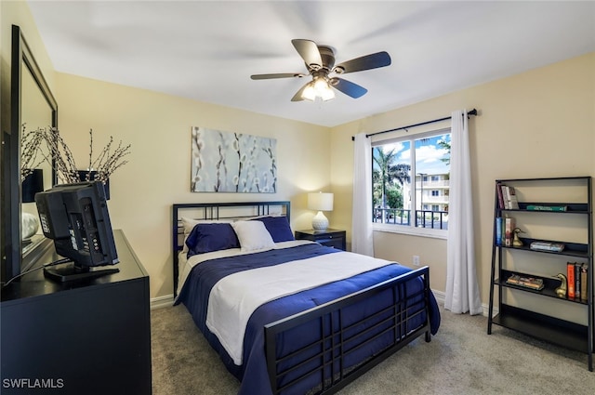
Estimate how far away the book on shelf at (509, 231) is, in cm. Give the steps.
Edges: (509, 217), (509, 246)
Physical size ≈ 27.9 cm
Apparent size = 246 - 217 = 29 px
Focal length ≈ 270 px
Depth = focal length * physical size / apparent size = 270 * 27.9 / 29 = 259.8 cm
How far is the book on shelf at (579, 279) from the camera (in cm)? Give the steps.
Edges: (578, 263), (577, 299)
Physical size ≈ 30.2 cm
Apparent size = sqrt((578 - 577)^2 + (299 - 263)^2) = 36 px
Depth = focal length * physical size / apparent size = 270 * 30.2 / 36 = 226.5 cm
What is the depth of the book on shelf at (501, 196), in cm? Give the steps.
Edges: (498, 183), (502, 209)
Physical size ≈ 26.1 cm
Apparent size = sqrt((502 - 498)^2 + (209 - 183)^2) = 26 px
Depth = focal length * physical size / apparent size = 270 * 26.1 / 26 = 271.0 cm
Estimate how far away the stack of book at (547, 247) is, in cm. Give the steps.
Edges: (529, 245), (564, 248)
Physical size ≈ 30.9 cm
Apparent size = sqrt((564 - 529)^2 + (248 - 245)^2) = 35 px
Depth = focal length * physical size / apparent size = 270 * 30.9 / 35 = 238.4 cm
